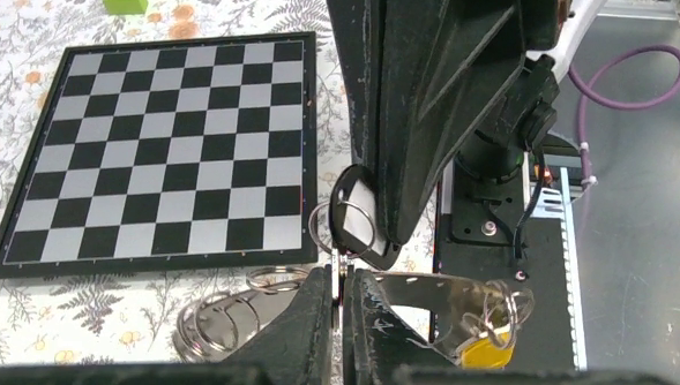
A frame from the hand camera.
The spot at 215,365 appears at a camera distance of 33 millimeters.
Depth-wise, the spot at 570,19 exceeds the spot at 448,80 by 239 millimeters.
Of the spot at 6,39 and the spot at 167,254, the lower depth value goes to the spot at 167,254.
